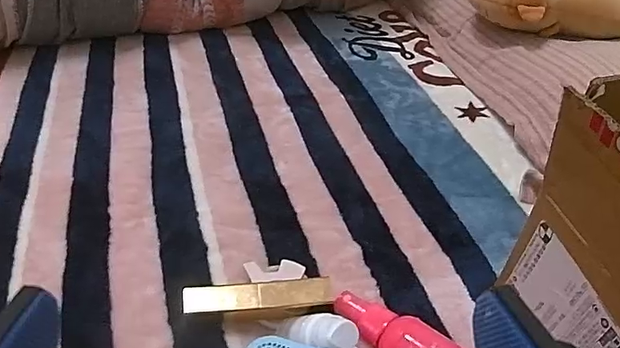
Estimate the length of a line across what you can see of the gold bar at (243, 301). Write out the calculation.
Actual size: about 8.9 cm
Edge pixels: (182, 306), (332, 295)
Size in the image = sqrt((332 - 182)^2 + (306 - 295)^2) = 150 px
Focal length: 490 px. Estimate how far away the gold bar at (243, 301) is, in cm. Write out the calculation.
Distance from the camera = focal length * actual size / size in the image = 490 * 8.9 / 150 = 29.1 cm
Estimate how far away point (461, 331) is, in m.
0.288
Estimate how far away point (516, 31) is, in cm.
52.6
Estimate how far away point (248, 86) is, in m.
0.519
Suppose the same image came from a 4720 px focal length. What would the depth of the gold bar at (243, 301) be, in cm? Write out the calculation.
Distance from the camera = focal length * actual size / size in the image = 4720 * 8.9 / 150 = 280.1 cm
